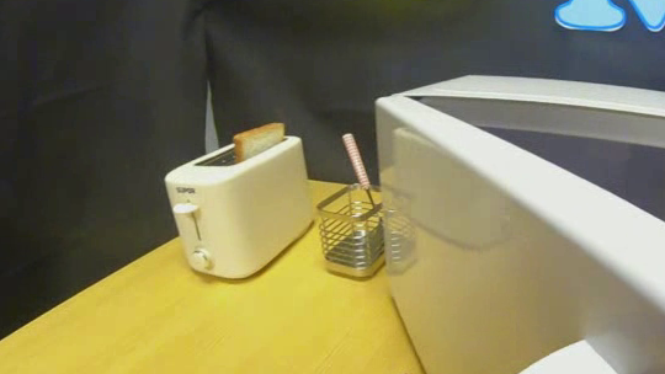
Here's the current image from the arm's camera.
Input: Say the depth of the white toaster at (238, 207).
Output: 505 millimeters
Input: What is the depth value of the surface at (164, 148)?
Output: 951 millimeters
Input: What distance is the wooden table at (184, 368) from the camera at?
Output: 364 millimeters
